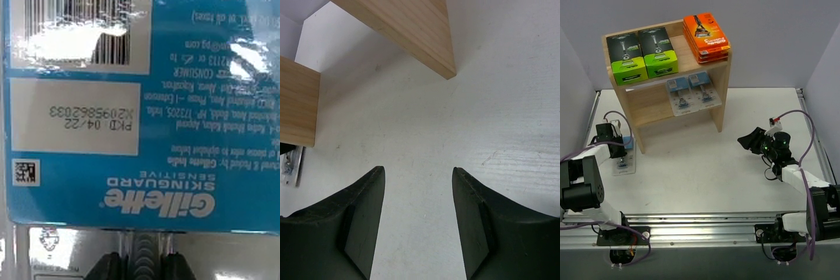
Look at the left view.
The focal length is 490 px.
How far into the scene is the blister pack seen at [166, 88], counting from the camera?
122 mm.
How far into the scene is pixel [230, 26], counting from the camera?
120 mm.
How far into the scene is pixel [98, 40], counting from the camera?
120 mm.
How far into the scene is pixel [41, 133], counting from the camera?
124 mm.
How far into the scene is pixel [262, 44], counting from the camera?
120 mm.
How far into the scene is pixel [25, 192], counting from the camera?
126 mm.
